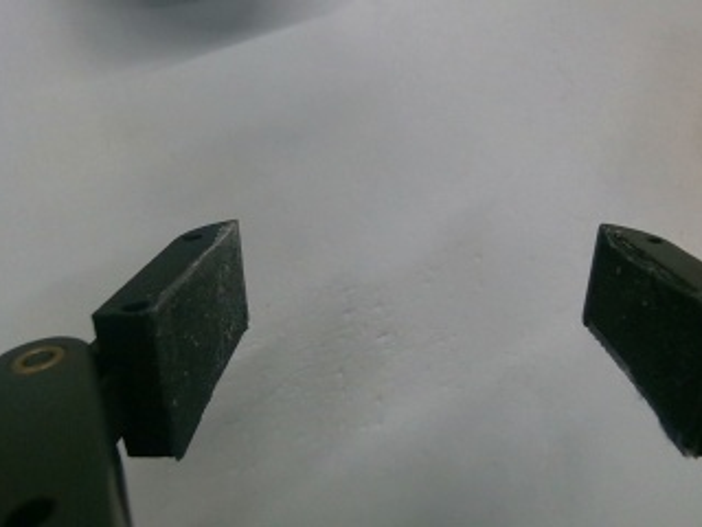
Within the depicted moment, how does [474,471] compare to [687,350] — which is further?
[474,471]

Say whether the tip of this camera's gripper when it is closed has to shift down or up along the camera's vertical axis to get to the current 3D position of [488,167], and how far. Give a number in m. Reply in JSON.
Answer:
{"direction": "up", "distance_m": 0.036}

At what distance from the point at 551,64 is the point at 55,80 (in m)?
0.185

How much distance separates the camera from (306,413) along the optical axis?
5.05 inches

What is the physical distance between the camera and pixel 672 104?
0.186 metres

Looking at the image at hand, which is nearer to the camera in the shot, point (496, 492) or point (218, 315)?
point (218, 315)

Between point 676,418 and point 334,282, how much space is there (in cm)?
9.3

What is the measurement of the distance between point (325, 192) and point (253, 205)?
0.023 meters

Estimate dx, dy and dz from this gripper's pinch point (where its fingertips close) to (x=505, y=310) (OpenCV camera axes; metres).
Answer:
(0.030, 0.013, 0.033)

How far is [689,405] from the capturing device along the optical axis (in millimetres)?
72

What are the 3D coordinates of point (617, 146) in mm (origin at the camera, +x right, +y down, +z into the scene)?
(102, -45, 174)

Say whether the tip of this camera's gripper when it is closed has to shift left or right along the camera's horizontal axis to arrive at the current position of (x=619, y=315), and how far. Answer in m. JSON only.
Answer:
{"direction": "right", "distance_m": 0.035}

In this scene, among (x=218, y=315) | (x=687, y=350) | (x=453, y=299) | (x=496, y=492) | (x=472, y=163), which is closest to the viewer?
(x=687, y=350)

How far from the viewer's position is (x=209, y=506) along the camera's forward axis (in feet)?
0.387

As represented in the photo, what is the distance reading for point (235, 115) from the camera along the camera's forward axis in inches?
6.60

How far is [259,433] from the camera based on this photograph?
4.94 inches

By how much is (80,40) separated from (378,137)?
0.113 m

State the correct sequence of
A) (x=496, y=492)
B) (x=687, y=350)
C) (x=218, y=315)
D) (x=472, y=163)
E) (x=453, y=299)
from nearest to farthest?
(x=687, y=350) → (x=218, y=315) → (x=496, y=492) → (x=453, y=299) → (x=472, y=163)

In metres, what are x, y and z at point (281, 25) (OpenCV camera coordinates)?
(-0.027, -0.093, 0.187)

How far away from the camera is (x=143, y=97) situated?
16.8cm

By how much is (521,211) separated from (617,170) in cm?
4.6

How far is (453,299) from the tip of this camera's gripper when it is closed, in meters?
0.037

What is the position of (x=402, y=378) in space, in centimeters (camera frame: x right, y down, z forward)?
(1.5, 3.2, 13.3)

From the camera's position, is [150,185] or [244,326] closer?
[244,326]

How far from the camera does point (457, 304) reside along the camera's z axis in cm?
14.4

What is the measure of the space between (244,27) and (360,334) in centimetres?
12.8

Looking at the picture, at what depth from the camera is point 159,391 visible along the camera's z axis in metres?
0.075
